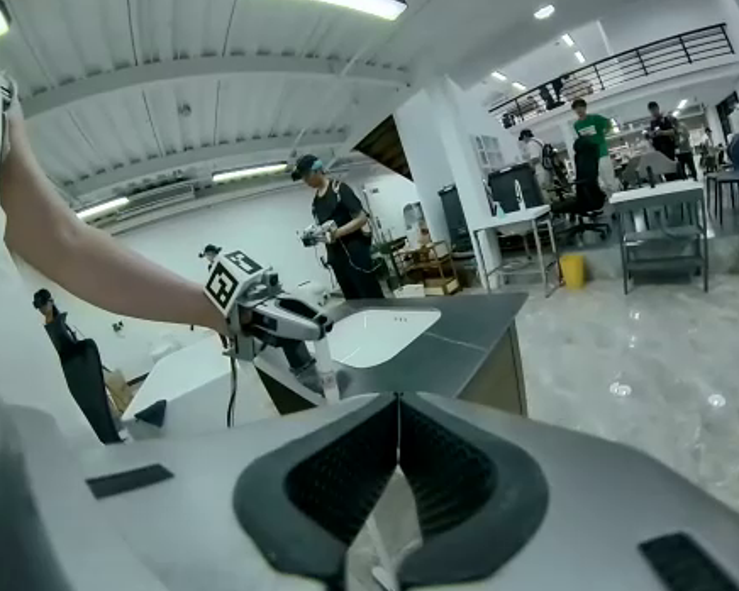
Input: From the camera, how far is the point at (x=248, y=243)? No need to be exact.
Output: 407cm.
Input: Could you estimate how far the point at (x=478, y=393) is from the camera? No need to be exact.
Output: 49cm.
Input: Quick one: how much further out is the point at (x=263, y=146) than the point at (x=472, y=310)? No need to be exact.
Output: 255cm.
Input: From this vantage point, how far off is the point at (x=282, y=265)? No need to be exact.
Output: 434cm.
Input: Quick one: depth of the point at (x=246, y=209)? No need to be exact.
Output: 400cm.
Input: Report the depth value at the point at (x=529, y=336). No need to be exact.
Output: 162cm.
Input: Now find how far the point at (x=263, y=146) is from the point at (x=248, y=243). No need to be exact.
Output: 159cm.
